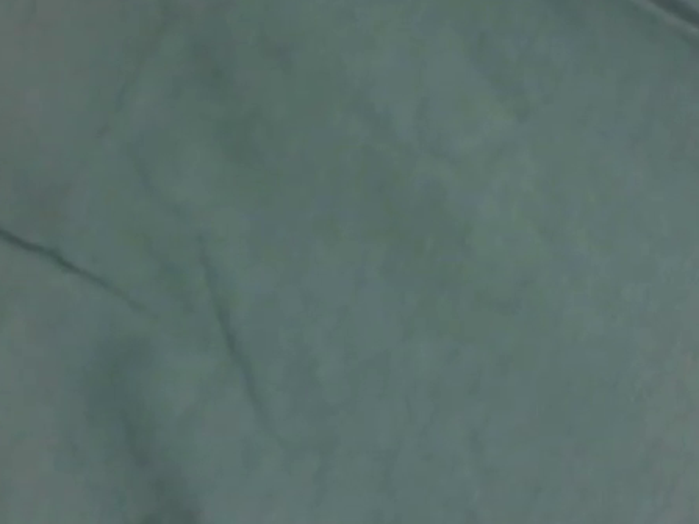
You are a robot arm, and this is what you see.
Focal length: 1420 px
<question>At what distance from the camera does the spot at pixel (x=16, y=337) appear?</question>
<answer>28.5 centimeters</answer>
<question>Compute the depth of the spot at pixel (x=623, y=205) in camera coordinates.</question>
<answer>26.2 centimeters</answer>
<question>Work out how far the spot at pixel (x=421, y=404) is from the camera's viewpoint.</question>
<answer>26.7 centimeters</answer>
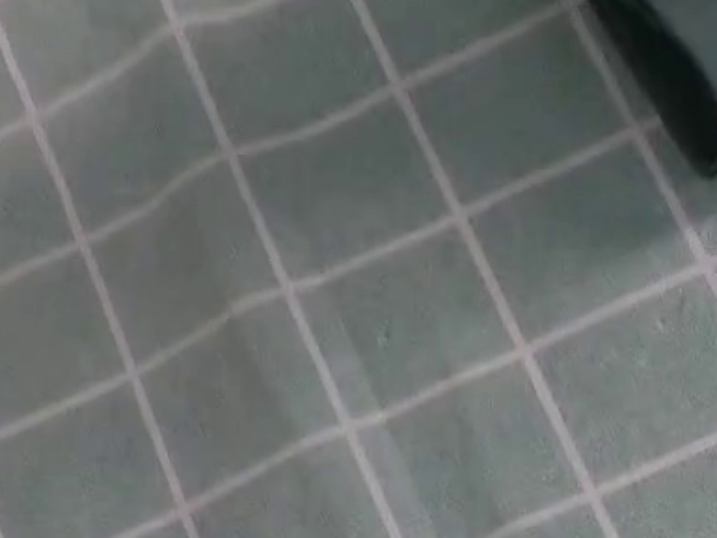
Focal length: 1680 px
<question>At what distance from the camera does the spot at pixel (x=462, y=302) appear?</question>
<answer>41.1 centimeters</answer>
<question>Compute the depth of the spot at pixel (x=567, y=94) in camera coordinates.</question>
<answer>42.4 centimeters</answer>
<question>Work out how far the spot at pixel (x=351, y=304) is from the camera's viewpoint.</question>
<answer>41.7 centimeters</answer>
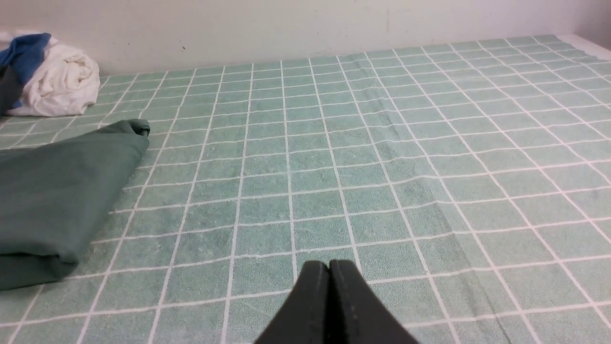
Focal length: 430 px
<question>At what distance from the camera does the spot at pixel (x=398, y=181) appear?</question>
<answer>41.4 centimeters</answer>
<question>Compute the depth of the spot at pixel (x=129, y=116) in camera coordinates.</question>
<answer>57.8 centimeters</answer>
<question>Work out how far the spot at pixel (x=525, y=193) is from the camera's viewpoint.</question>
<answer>38.7 centimeters</answer>
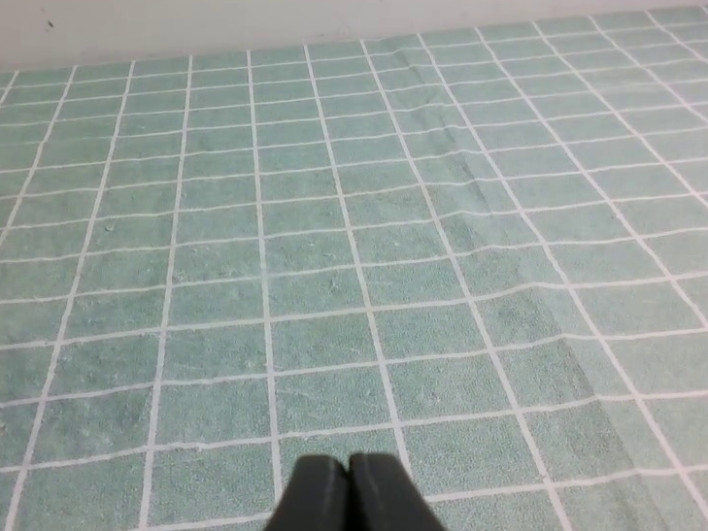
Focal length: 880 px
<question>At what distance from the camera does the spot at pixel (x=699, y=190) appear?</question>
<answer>49.6 centimeters</answer>
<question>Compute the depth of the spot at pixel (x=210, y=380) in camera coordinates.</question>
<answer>37.3 centimeters</answer>
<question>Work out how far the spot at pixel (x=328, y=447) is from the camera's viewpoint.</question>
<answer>33.6 centimeters</answer>
